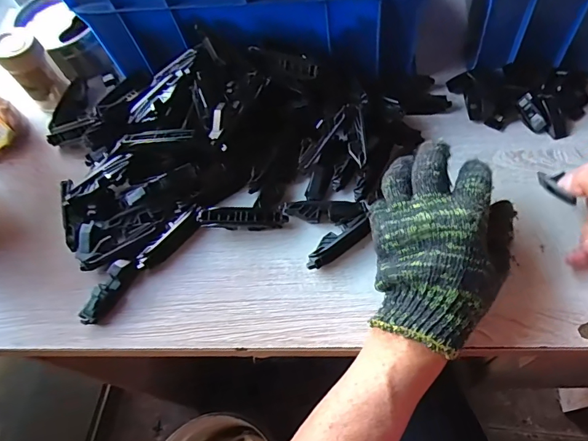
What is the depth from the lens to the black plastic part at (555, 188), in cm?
37.1
